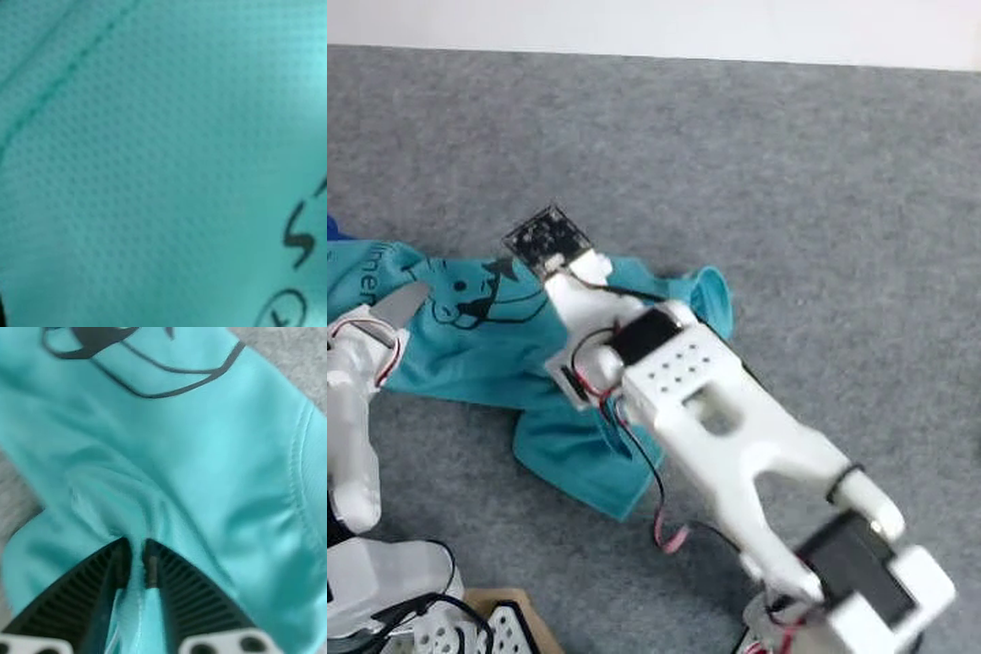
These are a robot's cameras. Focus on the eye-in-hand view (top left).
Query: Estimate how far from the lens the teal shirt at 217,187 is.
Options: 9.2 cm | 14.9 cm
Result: 9.2 cm
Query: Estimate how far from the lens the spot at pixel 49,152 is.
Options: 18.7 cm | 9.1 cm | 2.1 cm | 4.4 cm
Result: 9.1 cm
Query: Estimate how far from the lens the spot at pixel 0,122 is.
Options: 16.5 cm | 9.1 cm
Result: 9.1 cm
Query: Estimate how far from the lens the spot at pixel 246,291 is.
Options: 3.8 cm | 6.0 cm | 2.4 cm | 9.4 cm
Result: 9.4 cm
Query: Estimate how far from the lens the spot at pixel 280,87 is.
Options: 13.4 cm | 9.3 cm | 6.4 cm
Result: 9.3 cm
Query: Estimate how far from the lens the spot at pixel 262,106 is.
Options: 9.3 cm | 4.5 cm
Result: 9.3 cm
